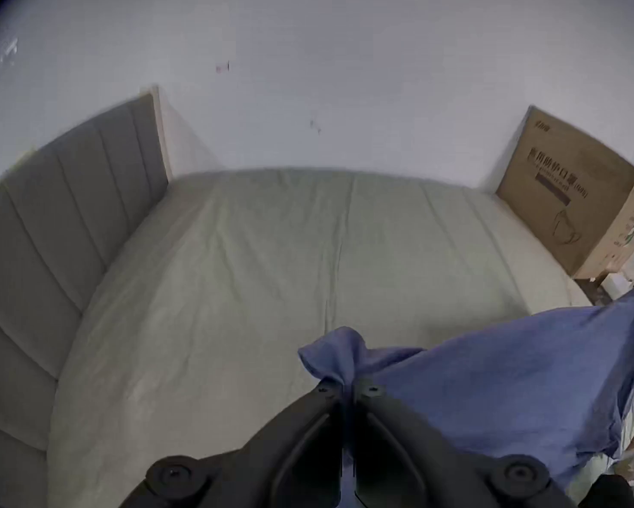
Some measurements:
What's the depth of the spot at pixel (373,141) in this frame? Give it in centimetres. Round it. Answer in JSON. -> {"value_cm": 87}
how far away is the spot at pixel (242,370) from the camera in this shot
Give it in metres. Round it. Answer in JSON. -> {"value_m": 0.35}
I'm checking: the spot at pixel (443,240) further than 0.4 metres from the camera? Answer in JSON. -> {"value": true}
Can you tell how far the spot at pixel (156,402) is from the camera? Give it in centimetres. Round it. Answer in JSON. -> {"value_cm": 29}
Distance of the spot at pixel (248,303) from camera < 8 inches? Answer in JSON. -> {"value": false}
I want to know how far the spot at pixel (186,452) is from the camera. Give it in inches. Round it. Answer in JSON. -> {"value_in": 9}
